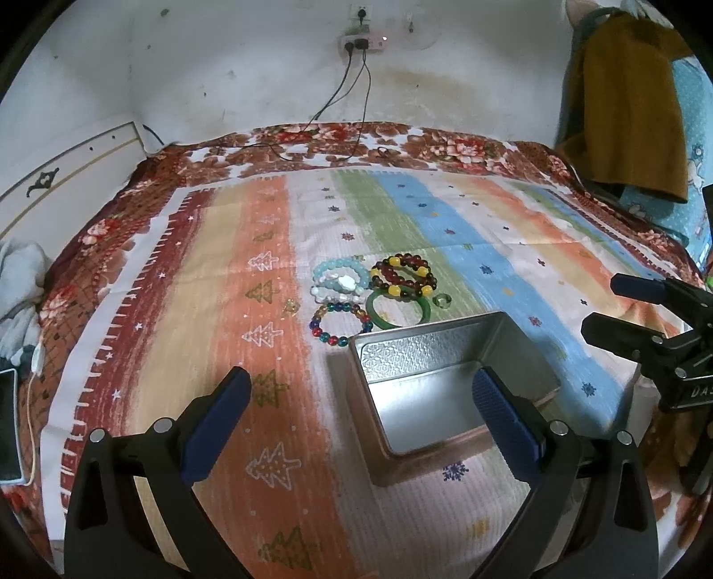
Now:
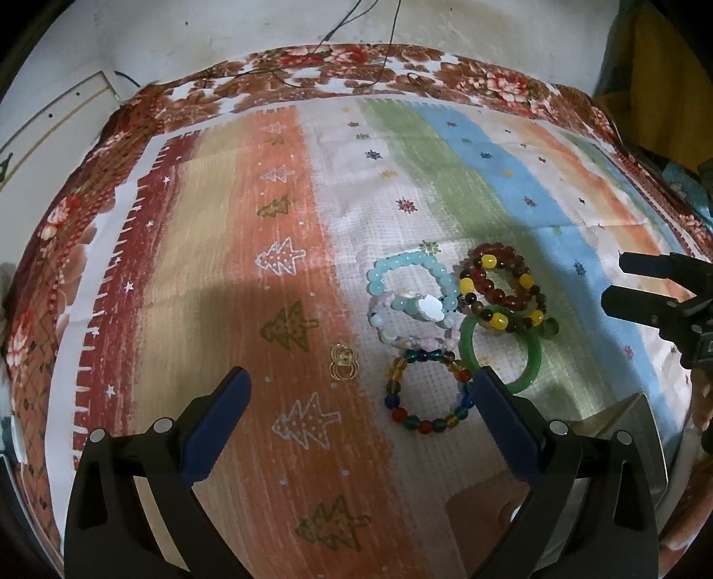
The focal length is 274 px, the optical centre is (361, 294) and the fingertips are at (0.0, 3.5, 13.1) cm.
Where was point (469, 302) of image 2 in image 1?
[373, 280]
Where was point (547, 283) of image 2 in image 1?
[450, 277]
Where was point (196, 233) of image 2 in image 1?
[212, 249]
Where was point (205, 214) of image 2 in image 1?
[218, 239]
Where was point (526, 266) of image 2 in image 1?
[426, 265]
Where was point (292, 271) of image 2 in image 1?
[269, 268]
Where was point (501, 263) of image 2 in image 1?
[404, 262]
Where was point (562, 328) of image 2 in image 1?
[456, 301]
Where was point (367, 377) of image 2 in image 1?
[303, 315]
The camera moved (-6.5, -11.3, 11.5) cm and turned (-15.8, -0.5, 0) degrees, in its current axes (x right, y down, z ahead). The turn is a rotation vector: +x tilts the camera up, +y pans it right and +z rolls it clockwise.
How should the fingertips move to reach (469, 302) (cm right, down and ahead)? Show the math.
In image 1: (373, 280)
Lens distortion: small
Corrected for the turn = (373, 280) rotated by (15.8, 0.5, 0) degrees = (376, 201)
Disparity in y = 201 - 302 = -101 px
Pixels from centre = 201 - 294 = -93 px
Depth = (focal length * move down - pixels from centre * move ahead) / disparity = (274 * (-11.3) - (-93) * 11.5) / (-101) = (-3096.2 - (-1069.5)) / (-101) = -2026.7 / (-101) = 20.1 cm
Right of the camera ~ 8.4 cm
Down from the camera ~ 0.6 cm
Offset = (right, down, depth) - fingertips = (8.4, 0.6, 20.1) - (0.0, 3.5, 13.1) = (8.4, -2.9, 7.0) cm
If I closed now, would that point be between the fingertips? no
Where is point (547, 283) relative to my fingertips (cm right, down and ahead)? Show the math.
In image 1: (450, 277)
Lens distortion: too large to triangulate
Estimated depth ~ 23.2 cm
Right of the camera ~ 19.0 cm
Down from the camera ~ -1.1 cm
Offset = (right, down, depth) - fingertips = (19.0, -1.1, 23.2) - (0.0, 3.5, 13.1) = (19.0, -4.6, 10.1) cm
If I closed now, would that point be between the fingertips? no
